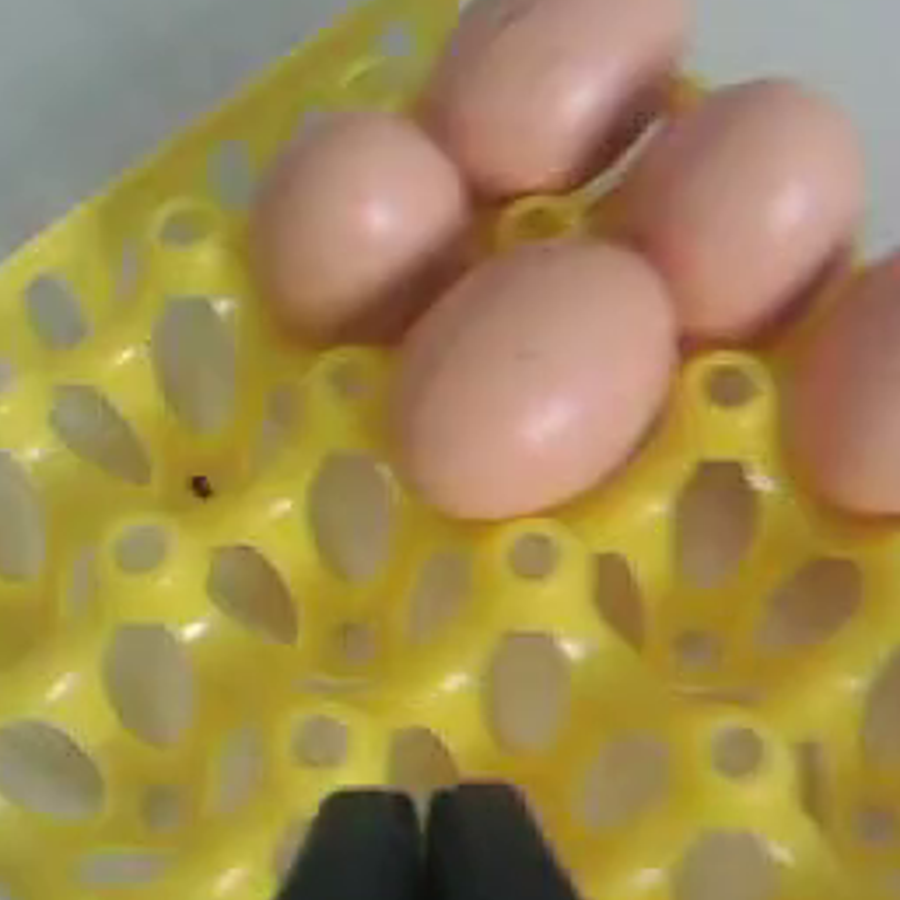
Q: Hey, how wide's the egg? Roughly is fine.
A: 51 mm.
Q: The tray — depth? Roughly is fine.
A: 290 mm.
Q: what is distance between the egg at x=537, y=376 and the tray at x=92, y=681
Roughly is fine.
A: 90 mm.
